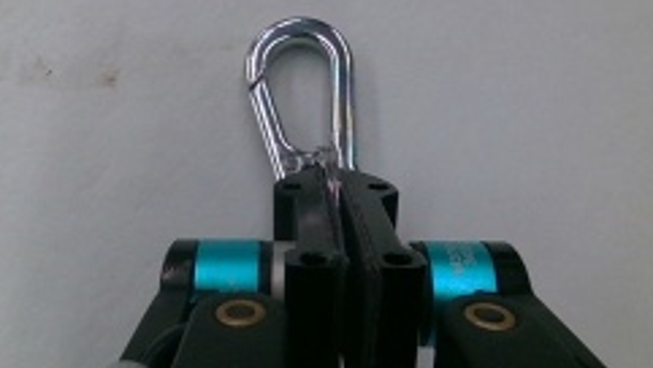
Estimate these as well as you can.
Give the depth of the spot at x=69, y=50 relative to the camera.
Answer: About 5.2 inches
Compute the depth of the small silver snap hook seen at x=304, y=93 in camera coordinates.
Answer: About 5.2 inches
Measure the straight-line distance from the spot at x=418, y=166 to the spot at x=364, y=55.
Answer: About 1.1 inches
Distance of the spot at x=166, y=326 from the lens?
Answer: About 3.1 inches
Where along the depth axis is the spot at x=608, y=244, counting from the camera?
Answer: About 5.0 inches
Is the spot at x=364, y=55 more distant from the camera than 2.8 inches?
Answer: Yep
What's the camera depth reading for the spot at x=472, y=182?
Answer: About 5.1 inches
